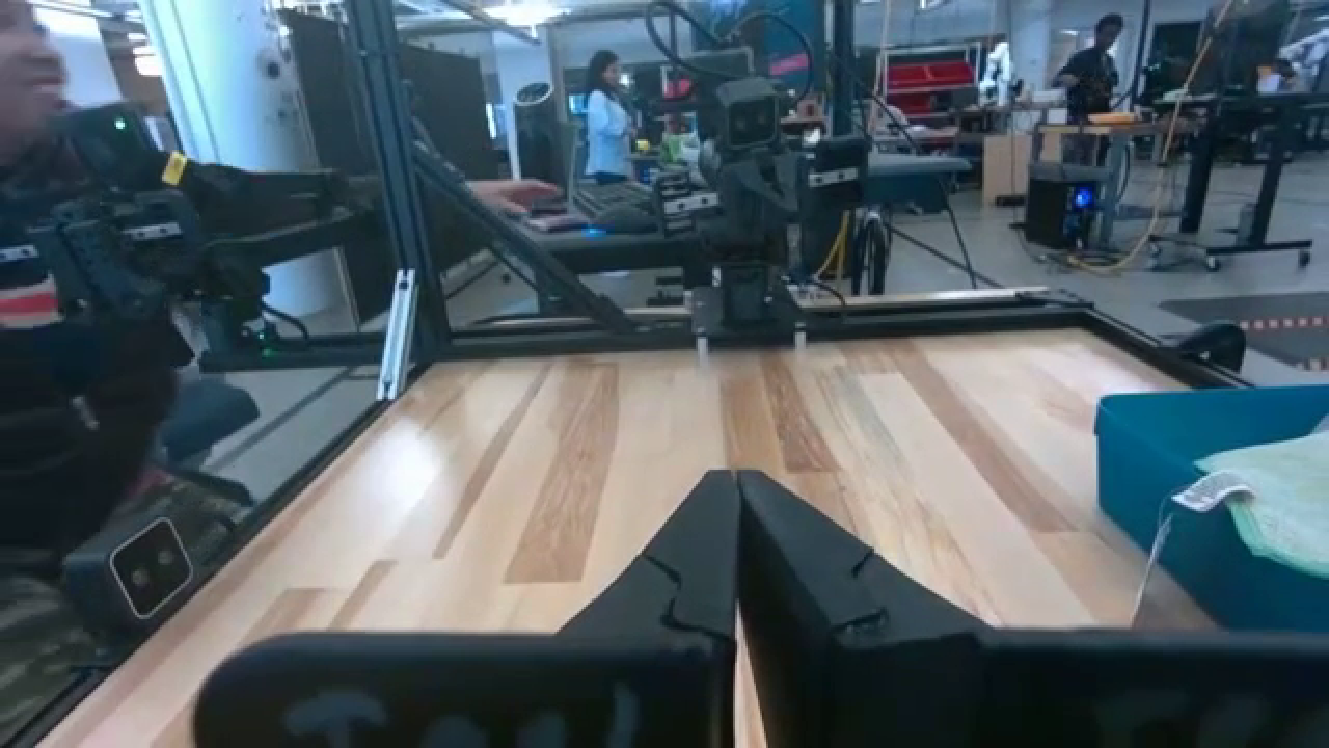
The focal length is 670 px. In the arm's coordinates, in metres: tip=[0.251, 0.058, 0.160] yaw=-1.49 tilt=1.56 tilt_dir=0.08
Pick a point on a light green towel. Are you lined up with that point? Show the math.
Light green towel: at (1280, 518)
Spot straight below the gripper: below the picture
Offset right in the picture: about 0.231 m
Offset up in the picture: about 0.134 m
Picture right, in the arm's axes = (cos(yaw), sin(yaw)) = (cos(-1.49), sin(-1.49)) = (0.081, -0.997)
Picture up, in the arm's axes = (-sin(yaw), cos(yaw)) = (0.997, 0.081)
Move = offset right * picture right + offset up * picture up = 0.231 * (0.081, -0.997) + 0.134 * (0.997, 0.081) = (0.152, -0.219) m
Goal = tip + move = (0.251, 0.058) + (0.152, -0.219) = (0.403, -0.161) m
Length of the move = sqrt(0.152^2 + (-0.219)^2) = 0.267 m
Lined up (within 0.02 m)? 0.267 >= 0.02, so no
